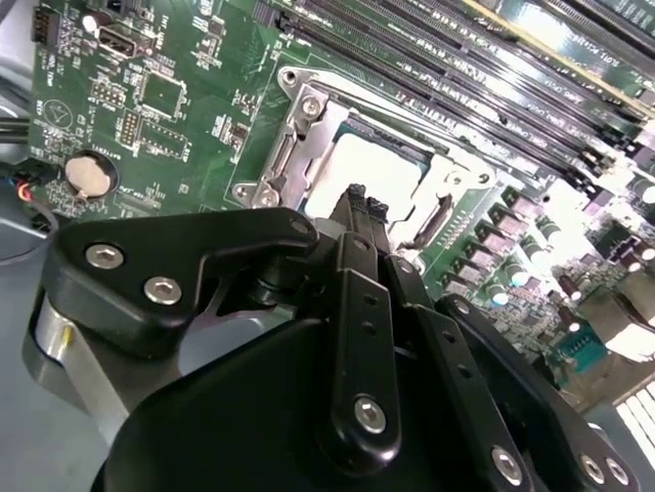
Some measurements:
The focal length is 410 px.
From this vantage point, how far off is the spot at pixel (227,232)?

9.5 centimeters.

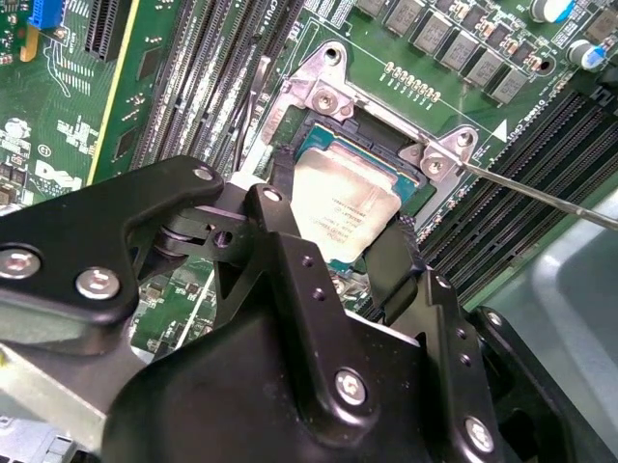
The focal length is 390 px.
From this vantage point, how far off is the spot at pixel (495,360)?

10.2 centimeters.

